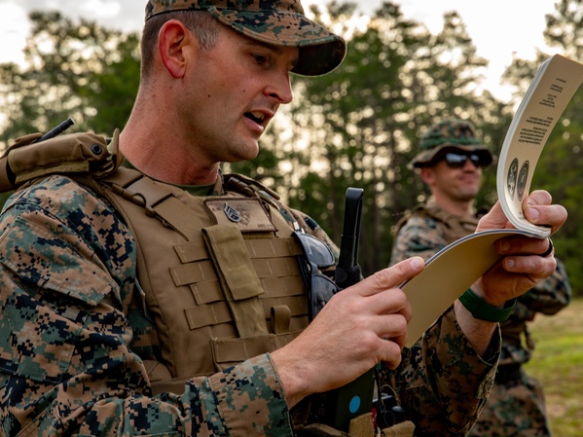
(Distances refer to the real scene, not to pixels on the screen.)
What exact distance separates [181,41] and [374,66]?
33.8m

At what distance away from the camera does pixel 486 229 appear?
6.36ft

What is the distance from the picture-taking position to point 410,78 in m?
36.7

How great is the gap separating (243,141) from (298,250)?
0.32m

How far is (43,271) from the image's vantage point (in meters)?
1.62

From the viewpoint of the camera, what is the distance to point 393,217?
38.1 metres

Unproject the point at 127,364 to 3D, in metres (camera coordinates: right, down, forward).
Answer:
(-0.33, 0.29, 1.62)

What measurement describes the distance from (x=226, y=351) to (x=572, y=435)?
701 centimetres

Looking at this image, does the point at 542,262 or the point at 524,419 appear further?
the point at 524,419

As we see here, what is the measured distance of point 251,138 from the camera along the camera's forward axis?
2.03m

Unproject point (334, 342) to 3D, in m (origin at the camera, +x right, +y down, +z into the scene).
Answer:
(0.09, 0.25, 1.60)

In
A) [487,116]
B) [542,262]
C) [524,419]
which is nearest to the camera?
[542,262]

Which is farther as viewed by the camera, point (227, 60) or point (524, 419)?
point (524, 419)

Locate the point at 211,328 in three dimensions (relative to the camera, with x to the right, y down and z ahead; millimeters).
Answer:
(-180, 248, 1811)

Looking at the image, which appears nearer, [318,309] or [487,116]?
[318,309]

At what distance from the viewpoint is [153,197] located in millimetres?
1913

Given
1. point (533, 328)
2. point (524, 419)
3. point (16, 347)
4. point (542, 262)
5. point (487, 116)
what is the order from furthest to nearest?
point (487, 116)
point (533, 328)
point (524, 419)
point (542, 262)
point (16, 347)

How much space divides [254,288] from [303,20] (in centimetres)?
69

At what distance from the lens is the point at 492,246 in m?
1.86

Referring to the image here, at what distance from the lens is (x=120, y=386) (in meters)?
1.60

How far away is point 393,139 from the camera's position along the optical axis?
3700cm

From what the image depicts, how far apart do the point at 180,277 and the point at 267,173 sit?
3208 centimetres

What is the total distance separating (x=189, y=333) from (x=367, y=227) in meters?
37.6
